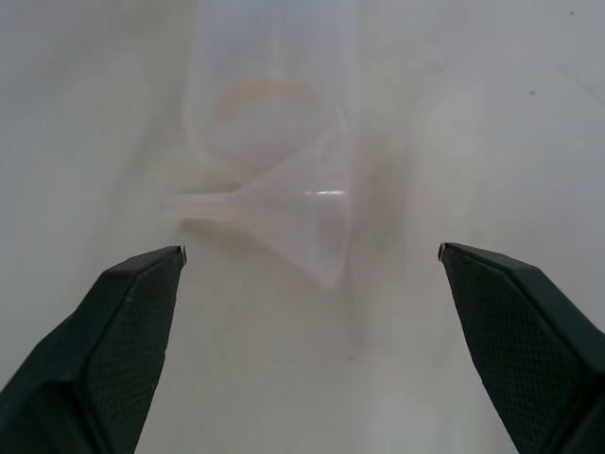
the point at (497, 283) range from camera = 75 mm.
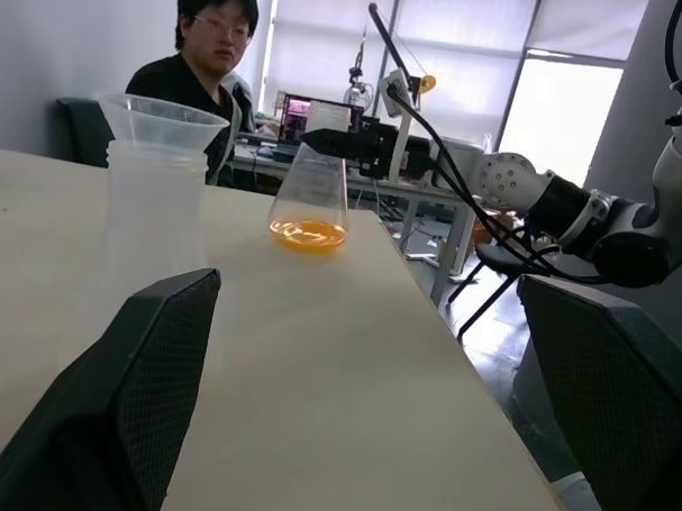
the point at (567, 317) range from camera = 82 mm.
